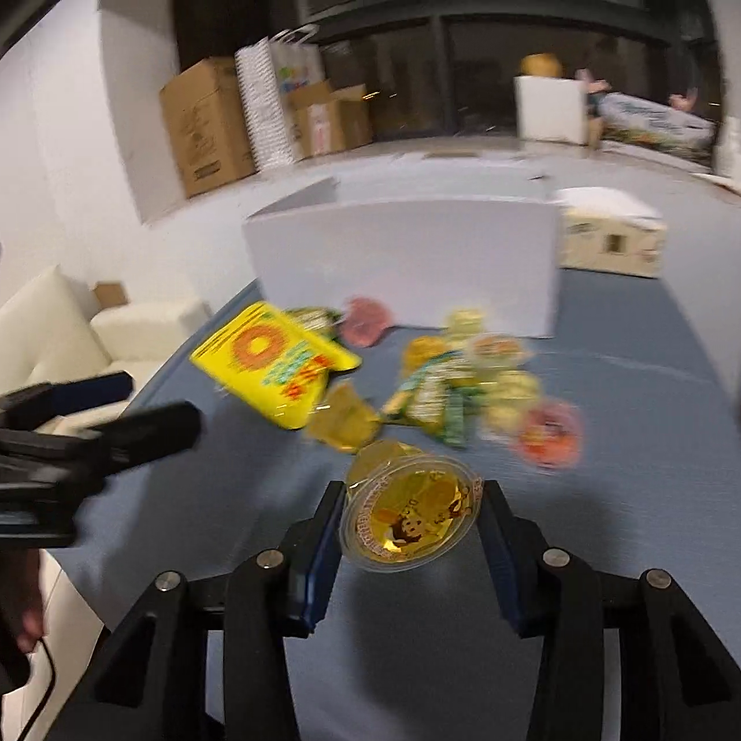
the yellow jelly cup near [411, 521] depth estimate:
10.4 cm
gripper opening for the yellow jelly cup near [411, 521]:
3.9 cm
